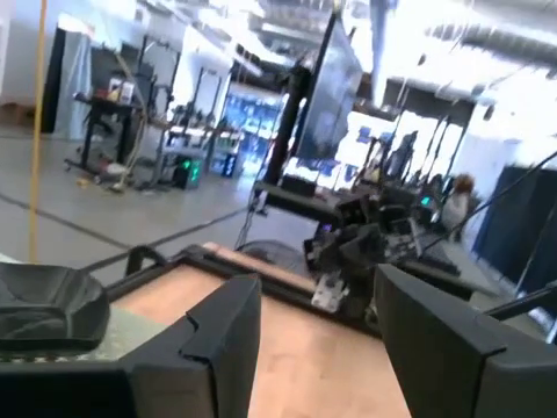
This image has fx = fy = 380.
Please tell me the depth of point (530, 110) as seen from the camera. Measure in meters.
4.76 m
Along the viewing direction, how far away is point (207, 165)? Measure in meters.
5.80 m
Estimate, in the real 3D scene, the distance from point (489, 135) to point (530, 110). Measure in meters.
0.54 m
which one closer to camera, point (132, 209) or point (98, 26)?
point (132, 209)
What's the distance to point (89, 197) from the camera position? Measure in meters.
3.73 m
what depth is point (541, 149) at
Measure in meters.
4.77 m
